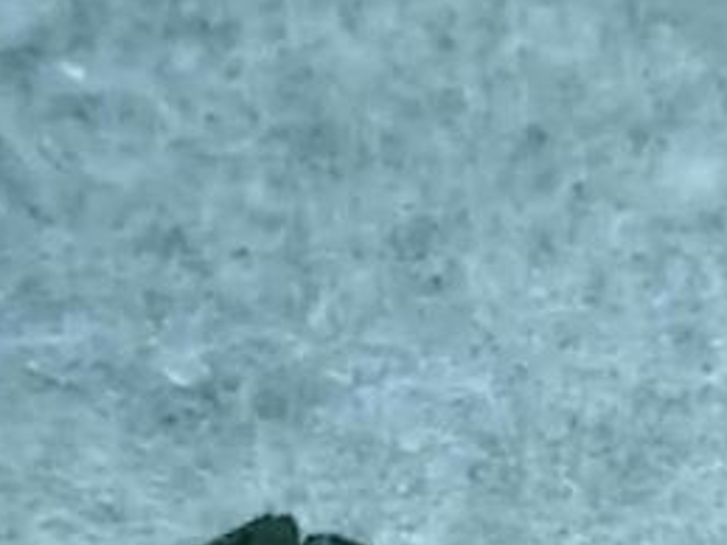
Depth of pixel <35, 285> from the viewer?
128 mm
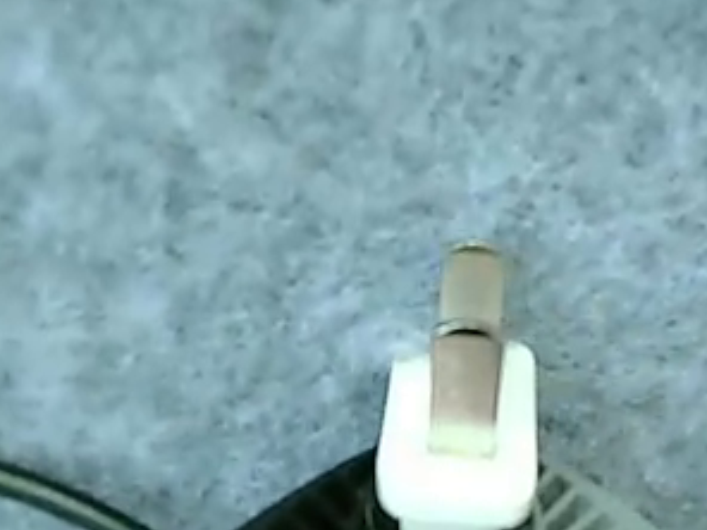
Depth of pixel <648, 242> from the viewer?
107 mm
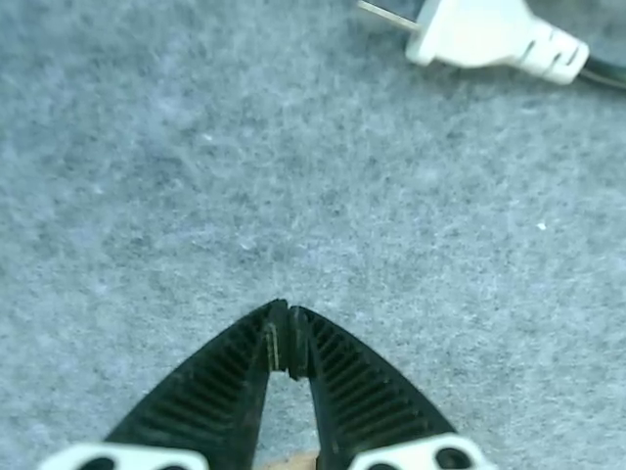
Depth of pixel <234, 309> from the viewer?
140 mm
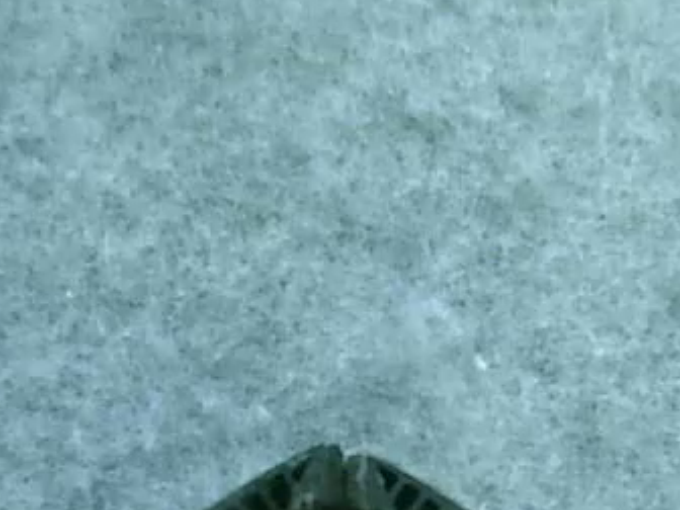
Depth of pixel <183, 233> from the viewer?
153 mm
